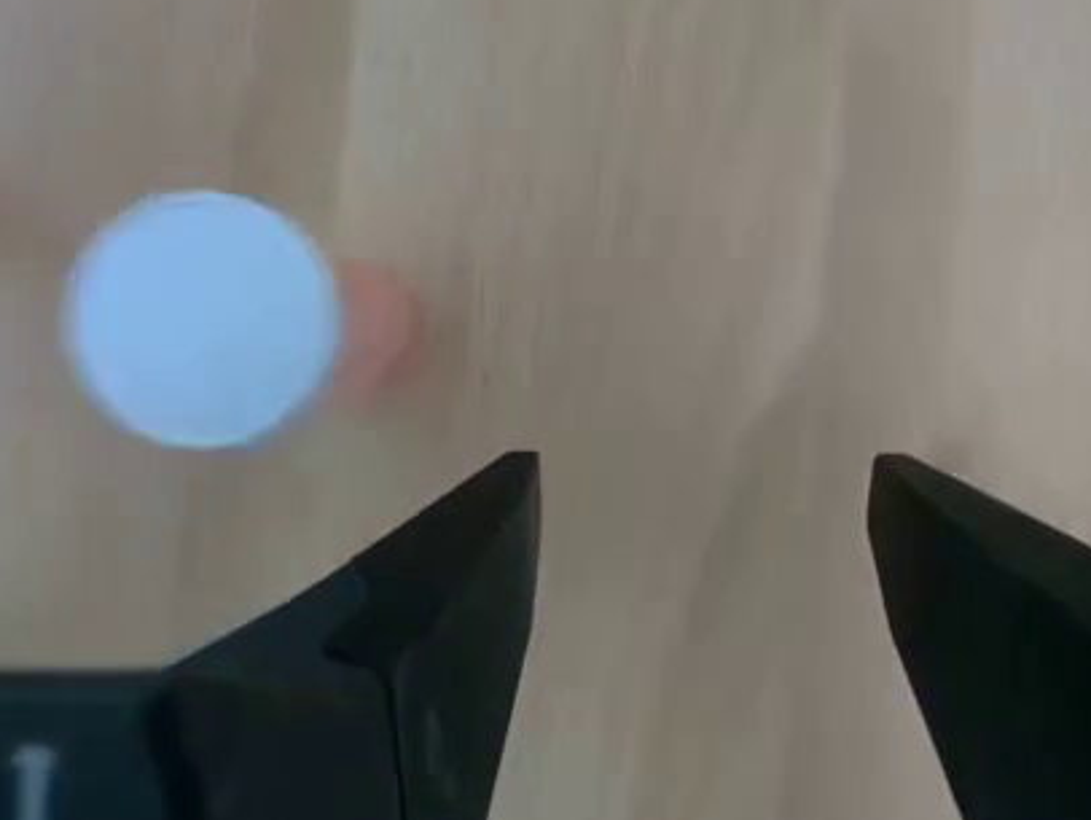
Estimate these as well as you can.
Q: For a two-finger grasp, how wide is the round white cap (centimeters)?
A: ~2.7 centimetres
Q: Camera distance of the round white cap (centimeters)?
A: ~8.9 centimetres
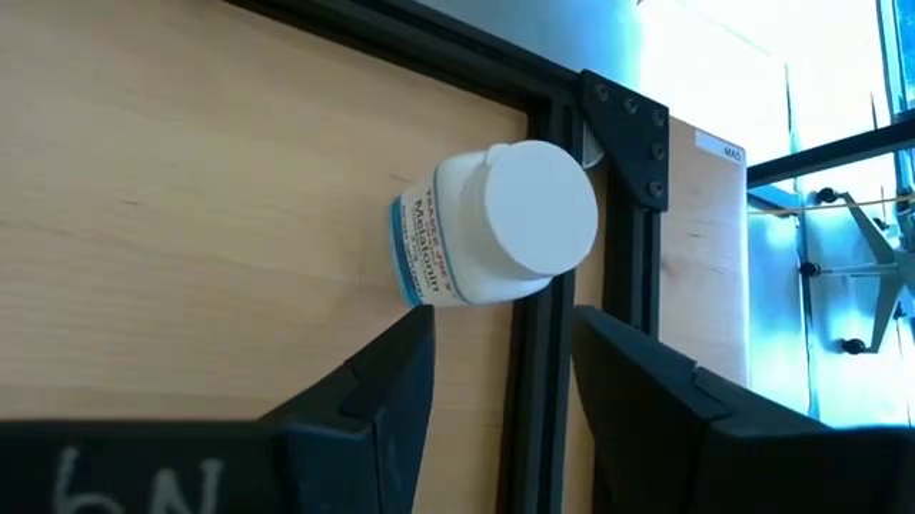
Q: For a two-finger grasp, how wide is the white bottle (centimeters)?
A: ~4.7 centimetres
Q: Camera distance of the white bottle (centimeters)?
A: ~12.4 centimetres
